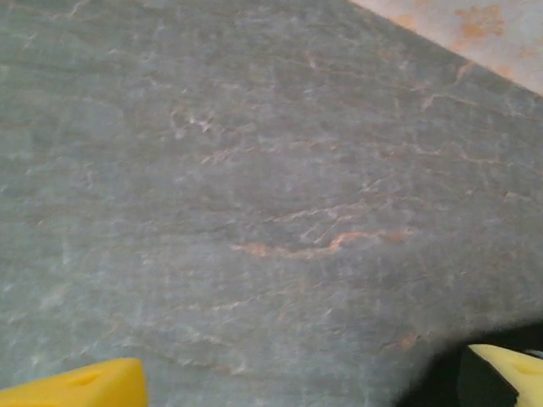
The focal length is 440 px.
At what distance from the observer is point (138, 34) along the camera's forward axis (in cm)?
42.6

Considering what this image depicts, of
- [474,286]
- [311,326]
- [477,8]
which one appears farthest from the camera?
[477,8]

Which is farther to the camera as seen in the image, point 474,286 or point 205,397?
point 474,286

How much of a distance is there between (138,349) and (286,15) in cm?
35.9

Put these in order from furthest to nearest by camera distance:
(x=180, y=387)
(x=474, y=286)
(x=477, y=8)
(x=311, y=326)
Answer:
(x=477, y=8)
(x=474, y=286)
(x=311, y=326)
(x=180, y=387)

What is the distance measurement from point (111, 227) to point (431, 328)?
303mm

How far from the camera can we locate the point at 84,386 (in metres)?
0.079

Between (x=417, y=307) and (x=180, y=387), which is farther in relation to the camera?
(x=417, y=307)

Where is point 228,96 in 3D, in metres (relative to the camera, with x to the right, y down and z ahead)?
(-0.041, -0.103, 0.429)

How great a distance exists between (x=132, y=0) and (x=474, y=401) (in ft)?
1.497

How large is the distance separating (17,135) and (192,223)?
16.0 cm

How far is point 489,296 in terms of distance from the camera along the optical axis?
43.6 centimetres

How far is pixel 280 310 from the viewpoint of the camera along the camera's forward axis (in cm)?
38.3

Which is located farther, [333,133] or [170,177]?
[333,133]

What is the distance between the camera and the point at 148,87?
1.355 feet

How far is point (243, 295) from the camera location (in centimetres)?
38.0

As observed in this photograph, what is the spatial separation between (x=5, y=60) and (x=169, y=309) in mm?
256

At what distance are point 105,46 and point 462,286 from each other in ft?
1.354

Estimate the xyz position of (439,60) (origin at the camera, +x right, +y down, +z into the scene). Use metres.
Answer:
(0.196, -0.168, 0.507)

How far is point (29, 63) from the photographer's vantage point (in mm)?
393

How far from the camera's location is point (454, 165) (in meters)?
0.470

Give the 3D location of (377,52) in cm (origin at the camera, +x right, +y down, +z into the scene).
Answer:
(11.8, -16.9, 48.8)

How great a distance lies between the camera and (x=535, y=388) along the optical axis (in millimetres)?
68
